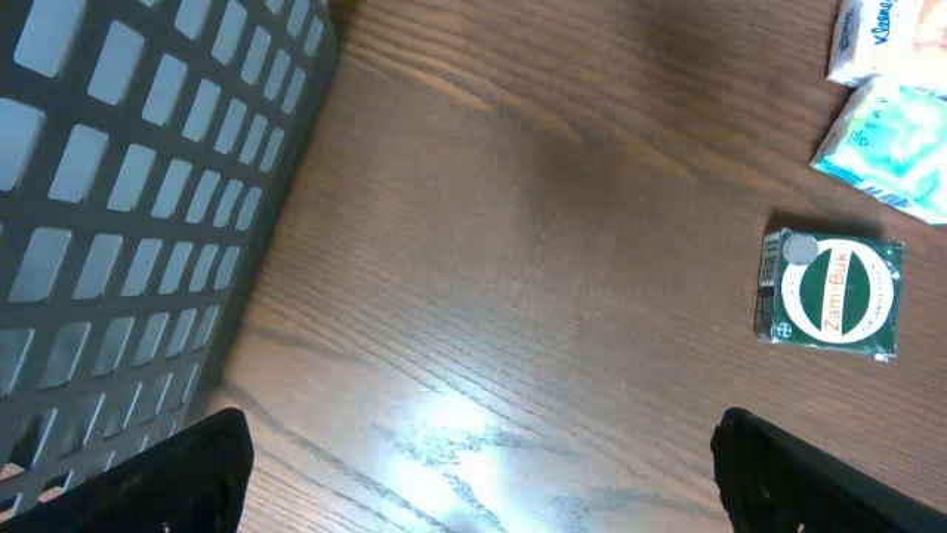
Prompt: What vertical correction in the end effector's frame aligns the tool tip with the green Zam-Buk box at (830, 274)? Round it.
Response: 4 cm down.

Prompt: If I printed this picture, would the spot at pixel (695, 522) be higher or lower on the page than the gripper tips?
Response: Lower.

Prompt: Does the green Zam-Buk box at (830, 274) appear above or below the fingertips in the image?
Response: Above.

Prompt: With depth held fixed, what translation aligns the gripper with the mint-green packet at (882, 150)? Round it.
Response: 22 cm right, 2 cm up.

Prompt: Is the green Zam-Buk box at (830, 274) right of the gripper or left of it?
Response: Right.

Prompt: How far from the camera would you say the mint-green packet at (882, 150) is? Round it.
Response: Approximately 25 cm.

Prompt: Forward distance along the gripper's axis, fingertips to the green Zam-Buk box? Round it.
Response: Approximately 16 cm.

